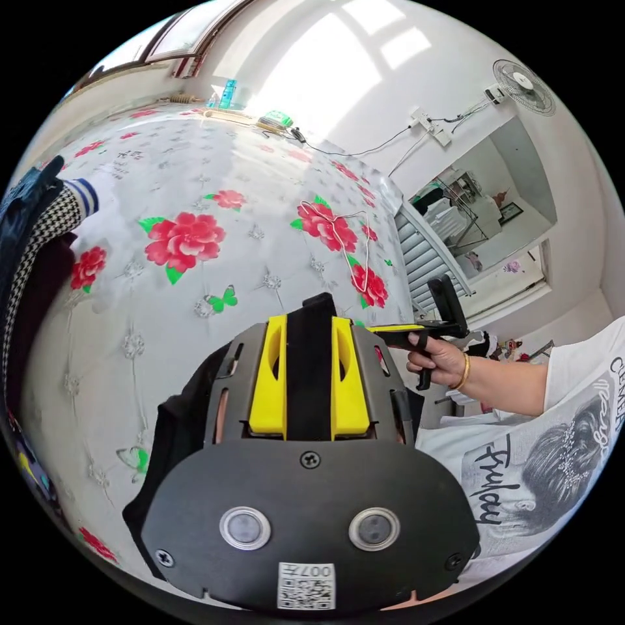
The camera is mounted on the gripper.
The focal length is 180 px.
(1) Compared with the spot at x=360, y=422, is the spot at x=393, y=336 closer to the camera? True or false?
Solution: False
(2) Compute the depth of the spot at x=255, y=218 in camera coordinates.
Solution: Roughly 35 centimeters
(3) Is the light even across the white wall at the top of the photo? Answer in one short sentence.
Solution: No, bright patches of light fall on parts of the wall.
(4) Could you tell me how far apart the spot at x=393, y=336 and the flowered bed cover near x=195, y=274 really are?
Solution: Roughly 31 centimeters
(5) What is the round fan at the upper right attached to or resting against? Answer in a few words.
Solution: the white wall
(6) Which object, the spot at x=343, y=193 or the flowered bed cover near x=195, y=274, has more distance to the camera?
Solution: The spot at x=343, y=193
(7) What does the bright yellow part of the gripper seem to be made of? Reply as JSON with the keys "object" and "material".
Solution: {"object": "yellow gripper part", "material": "plastic"}
